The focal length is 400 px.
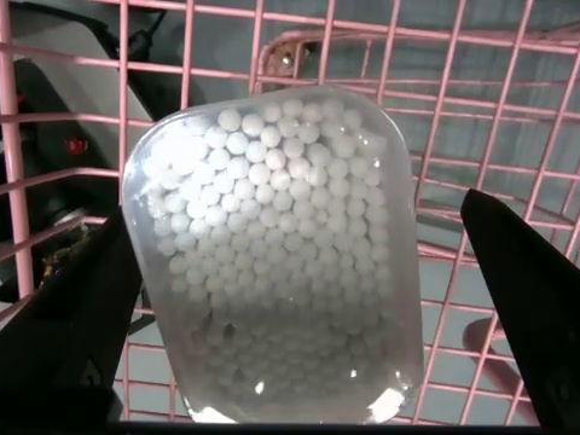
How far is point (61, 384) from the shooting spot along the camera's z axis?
0.068 meters

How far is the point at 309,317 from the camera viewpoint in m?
0.101

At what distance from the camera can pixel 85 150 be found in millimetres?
585

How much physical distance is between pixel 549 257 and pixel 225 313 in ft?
0.256

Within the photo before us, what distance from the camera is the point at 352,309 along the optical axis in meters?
0.102

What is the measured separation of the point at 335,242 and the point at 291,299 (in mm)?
18

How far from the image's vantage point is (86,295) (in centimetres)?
8.2

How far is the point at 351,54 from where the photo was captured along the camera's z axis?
67.7 cm

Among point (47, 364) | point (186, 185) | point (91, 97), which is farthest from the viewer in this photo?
point (91, 97)

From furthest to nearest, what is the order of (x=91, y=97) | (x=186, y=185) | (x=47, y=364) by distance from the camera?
(x=91, y=97) > (x=186, y=185) > (x=47, y=364)

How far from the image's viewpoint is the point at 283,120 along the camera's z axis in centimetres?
8.8

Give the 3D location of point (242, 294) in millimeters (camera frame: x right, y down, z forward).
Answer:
(-12, 19, 98)

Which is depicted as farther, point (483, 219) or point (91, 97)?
point (91, 97)

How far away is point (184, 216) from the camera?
0.091m

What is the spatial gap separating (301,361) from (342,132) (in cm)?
5.9

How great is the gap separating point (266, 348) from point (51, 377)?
0.165 ft

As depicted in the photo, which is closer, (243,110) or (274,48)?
(243,110)

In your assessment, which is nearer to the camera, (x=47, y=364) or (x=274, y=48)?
(x=47, y=364)

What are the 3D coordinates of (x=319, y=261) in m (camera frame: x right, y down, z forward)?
(0.007, 0.011, 0.098)

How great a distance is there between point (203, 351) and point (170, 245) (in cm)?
2.9

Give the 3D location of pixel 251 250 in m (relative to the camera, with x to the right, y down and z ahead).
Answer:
(-0.009, 0.008, 0.095)

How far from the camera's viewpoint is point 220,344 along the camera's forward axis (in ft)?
0.331
